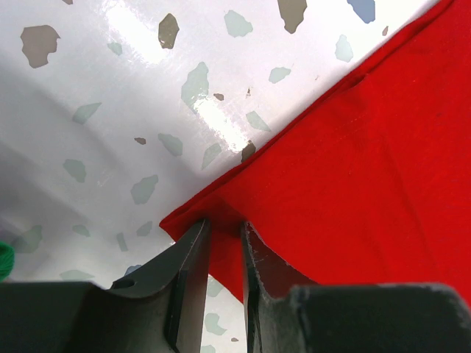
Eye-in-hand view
Along the tool axis, the red t-shirt @ 353,184 sits beyond the tool tip by 1.2 inches.
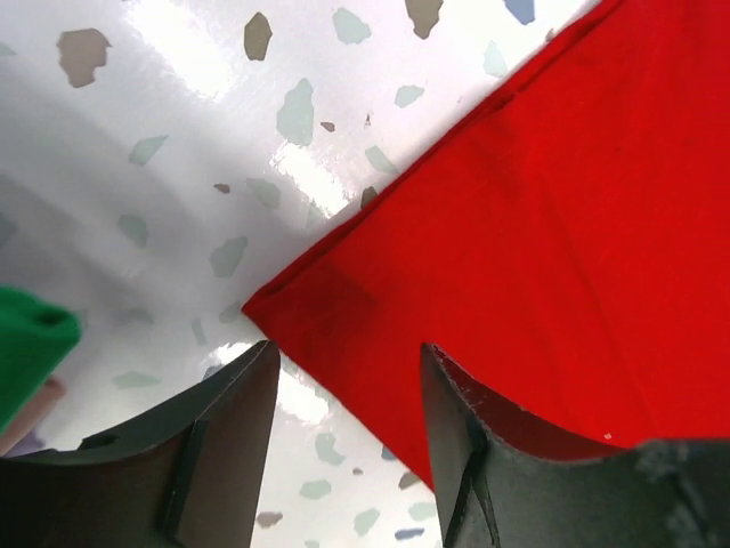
Along the tool axis, the red t-shirt @ 548,206 sits beyond the tool tip by 2.7 inches.
